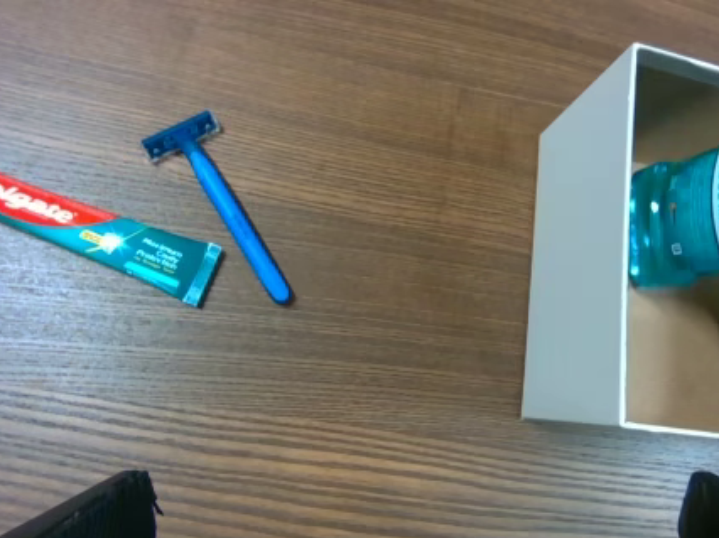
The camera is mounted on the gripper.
Input: To approach the blue razor at (178, 140) from its side facing away from the gripper, should you come in from the right or left, in the camera's view?
Output: left
Input: Seen from the camera, does reaching the toothpaste tube at (156, 255) from its right put the hand between the Listerine bottle at (718, 221) and the toothpaste tube at (156, 255)?
Output: yes
Input: To widen the gap between the blue razor at (178, 140) and the Listerine bottle at (718, 221) by nudging only the Listerine bottle at (718, 221), which side of the Listerine bottle at (718, 221) do you touch, right or left, in the camera's view?
Output: left
